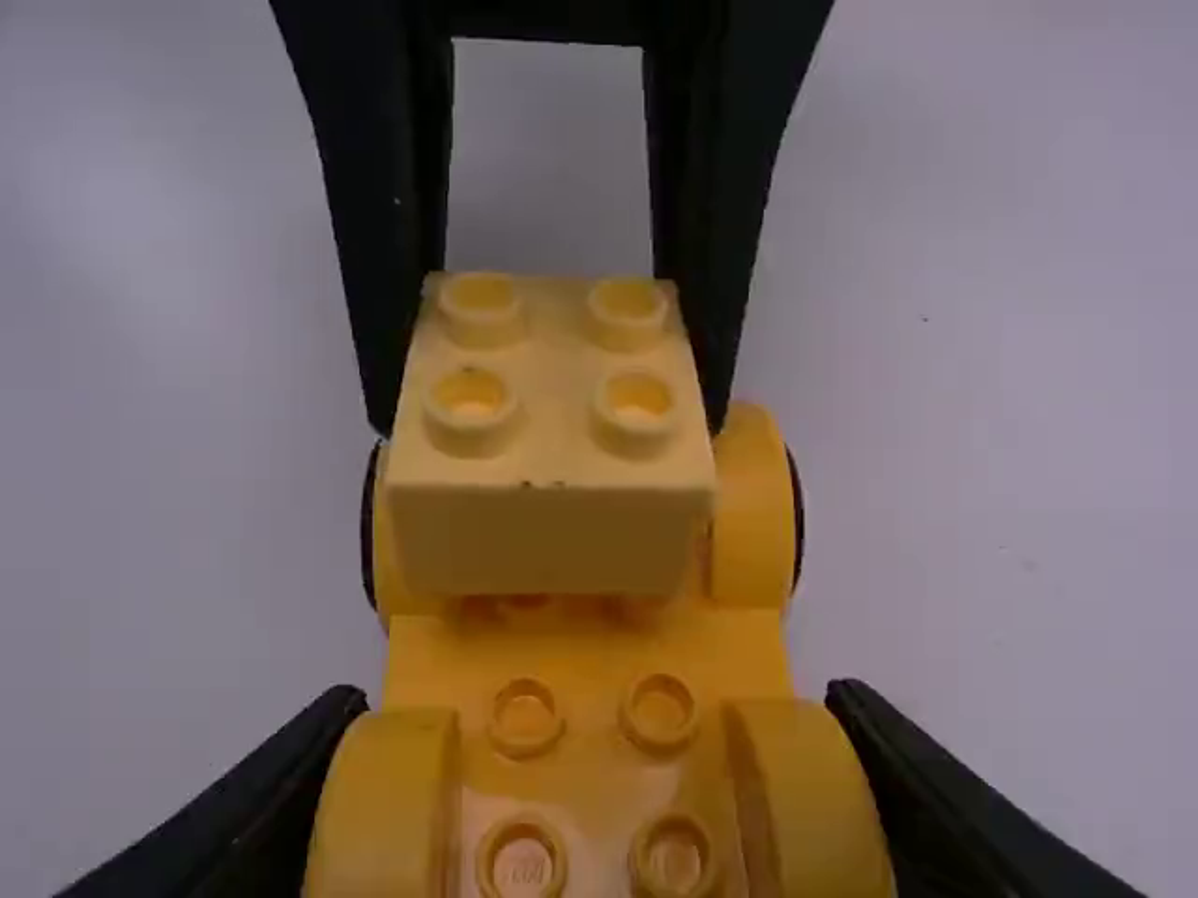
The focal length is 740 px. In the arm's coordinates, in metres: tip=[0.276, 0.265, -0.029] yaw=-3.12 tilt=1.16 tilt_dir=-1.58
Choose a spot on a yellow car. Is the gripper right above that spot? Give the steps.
Yellow car: pixel (590, 651)
Going straight down, the gripper lands at: (606, 726)
Gap right in the picture ≈ -0.003 m
Gap up in the picture ≈ 0.004 m
Picture right, in the arm's axes = (cos(yaw), sin(yaw)) = (cos(-3.12), sin(-3.12)) = (-1.000, -0.022)
Picture up, in the arm's axes = (-sin(yaw), cos(yaw)) = (0.022, -1.000)
Move = gap right · picture right + gap up · picture up = -0.003 · (-1.000, -0.022) + 0.004 · (0.022, -1.000) = (0.003, -0.004) m
Target = tip + move = (0.276, 0.265) + (0.003, -0.004) = (0.279, 0.261) m
Length of the move = √(0.003² + (-0.004)²) = 0.005 m
Lined up (within 0.02 m)? 0.005 < 0.02, so yes
